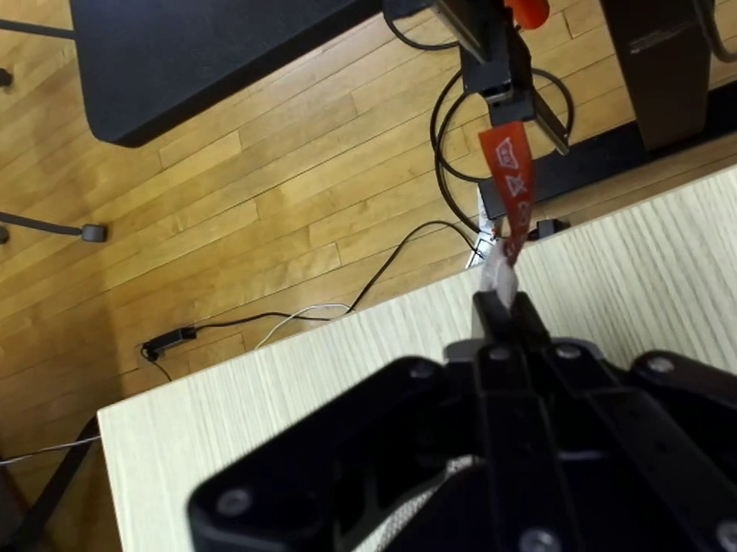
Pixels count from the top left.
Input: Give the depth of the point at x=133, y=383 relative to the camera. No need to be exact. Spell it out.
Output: one hundred forty-nine centimetres
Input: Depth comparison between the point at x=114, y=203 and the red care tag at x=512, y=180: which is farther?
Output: the point at x=114, y=203
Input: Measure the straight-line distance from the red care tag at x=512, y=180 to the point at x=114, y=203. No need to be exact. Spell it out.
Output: one hundred fifty-eight centimetres
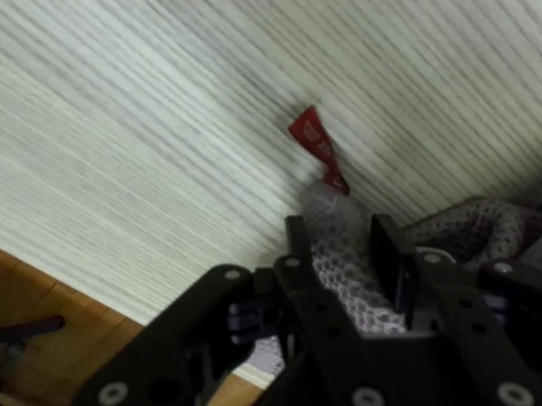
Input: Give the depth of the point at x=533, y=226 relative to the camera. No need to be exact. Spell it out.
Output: seventeen centimetres
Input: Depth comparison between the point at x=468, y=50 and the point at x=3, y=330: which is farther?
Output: the point at x=3, y=330
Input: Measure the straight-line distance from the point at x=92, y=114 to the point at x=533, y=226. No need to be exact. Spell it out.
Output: nineteen centimetres
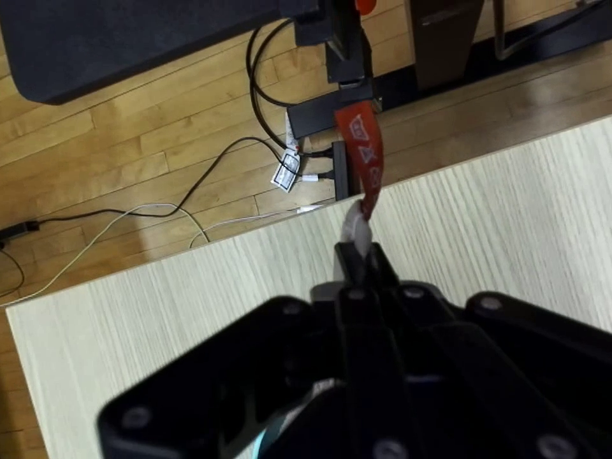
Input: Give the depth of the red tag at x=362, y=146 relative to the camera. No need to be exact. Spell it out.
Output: eighteen centimetres
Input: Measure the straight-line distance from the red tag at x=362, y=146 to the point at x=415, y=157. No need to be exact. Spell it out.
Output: eighty-three centimetres
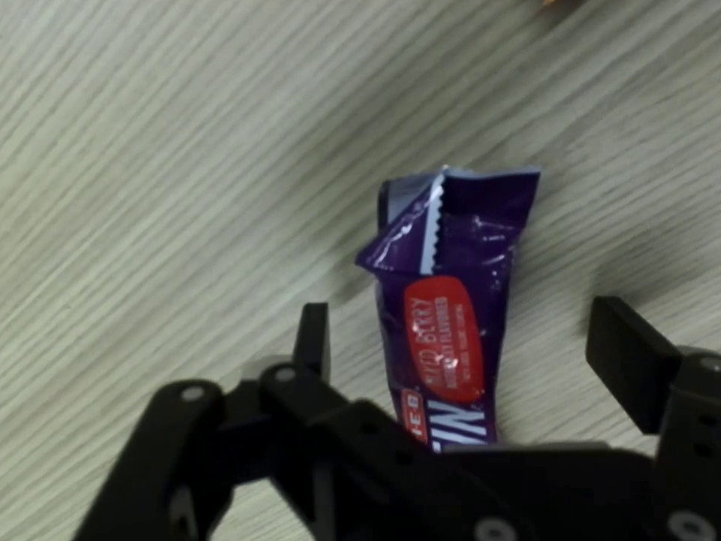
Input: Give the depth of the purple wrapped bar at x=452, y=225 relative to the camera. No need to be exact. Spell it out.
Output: fourteen centimetres
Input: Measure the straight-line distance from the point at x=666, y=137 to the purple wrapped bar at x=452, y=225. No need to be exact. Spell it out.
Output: seven centimetres
